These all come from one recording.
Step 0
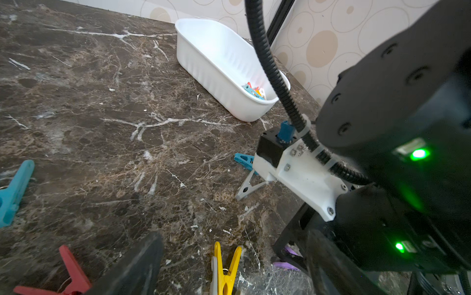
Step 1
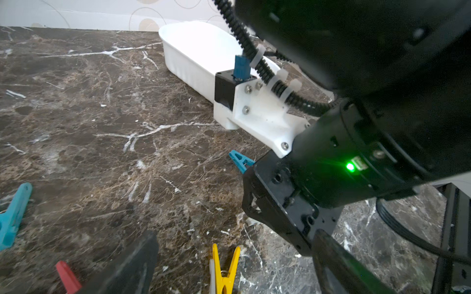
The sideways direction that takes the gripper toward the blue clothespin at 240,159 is right.
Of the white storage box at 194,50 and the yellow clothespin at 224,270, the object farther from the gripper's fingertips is the white storage box.
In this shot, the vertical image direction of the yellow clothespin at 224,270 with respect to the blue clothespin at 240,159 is down.
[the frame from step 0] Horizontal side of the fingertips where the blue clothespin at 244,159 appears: right
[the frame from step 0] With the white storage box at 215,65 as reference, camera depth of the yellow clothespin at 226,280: closer.
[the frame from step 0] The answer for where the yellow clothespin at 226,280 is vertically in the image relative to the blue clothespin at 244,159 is down.
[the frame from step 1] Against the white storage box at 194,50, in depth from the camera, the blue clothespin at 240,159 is closer.
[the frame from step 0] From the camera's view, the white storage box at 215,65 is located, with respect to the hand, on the left.
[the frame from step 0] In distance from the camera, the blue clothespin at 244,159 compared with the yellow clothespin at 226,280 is farther.
